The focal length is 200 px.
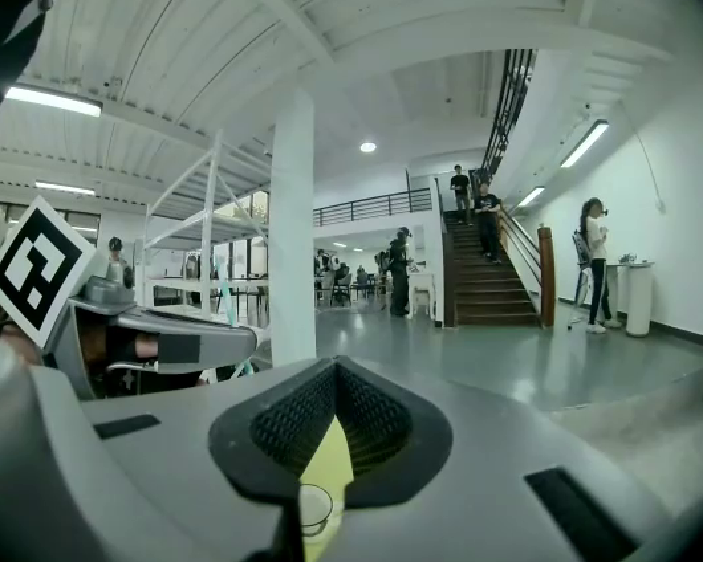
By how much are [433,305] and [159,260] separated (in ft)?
21.145

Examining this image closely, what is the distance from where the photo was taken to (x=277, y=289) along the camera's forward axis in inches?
51.04

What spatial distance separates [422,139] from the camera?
5510mm

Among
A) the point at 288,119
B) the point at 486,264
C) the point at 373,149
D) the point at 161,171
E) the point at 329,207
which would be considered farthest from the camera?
the point at 329,207

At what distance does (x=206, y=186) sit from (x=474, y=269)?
13.502 ft

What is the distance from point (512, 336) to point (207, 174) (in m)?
3.415

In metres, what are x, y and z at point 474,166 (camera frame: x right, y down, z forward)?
(4.724, -4.175, 6.218)

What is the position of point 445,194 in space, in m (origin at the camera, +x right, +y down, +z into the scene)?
(3.505, -3.122, 6.641)

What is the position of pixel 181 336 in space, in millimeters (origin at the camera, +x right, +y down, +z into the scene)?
(-112, 40, 106)

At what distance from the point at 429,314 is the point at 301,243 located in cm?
281.5

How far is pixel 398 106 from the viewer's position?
4261 millimetres

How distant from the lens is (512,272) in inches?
118.94

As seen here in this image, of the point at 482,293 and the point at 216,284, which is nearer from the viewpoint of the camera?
the point at 216,284

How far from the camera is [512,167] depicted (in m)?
2.555

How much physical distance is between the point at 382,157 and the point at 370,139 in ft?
2.869

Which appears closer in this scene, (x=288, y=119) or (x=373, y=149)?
(x=288, y=119)

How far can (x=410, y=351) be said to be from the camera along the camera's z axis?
1992mm

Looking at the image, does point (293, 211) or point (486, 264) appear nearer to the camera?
point (293, 211)

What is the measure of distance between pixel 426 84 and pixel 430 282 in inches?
195.88

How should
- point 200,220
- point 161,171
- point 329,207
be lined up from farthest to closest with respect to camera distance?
point 329,207, point 161,171, point 200,220

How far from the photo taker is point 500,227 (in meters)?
3.895

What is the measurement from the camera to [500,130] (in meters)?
2.895

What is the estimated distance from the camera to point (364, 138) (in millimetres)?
5592
